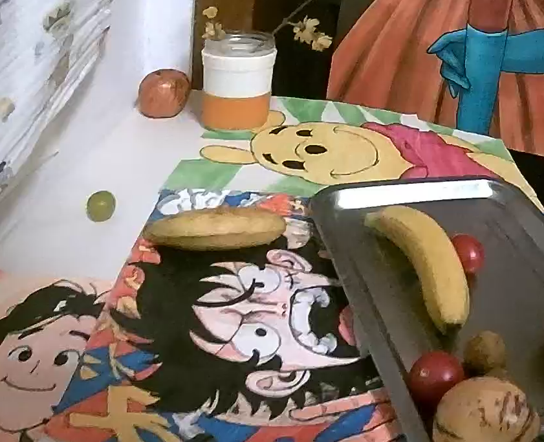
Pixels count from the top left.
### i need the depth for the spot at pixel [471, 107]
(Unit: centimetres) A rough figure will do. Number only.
78

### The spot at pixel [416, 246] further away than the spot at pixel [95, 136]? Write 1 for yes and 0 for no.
0

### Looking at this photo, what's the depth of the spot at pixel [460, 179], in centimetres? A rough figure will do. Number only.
42

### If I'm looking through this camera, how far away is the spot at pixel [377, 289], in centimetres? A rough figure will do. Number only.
32

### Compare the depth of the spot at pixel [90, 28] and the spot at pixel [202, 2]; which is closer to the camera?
spot at pixel [90, 28]

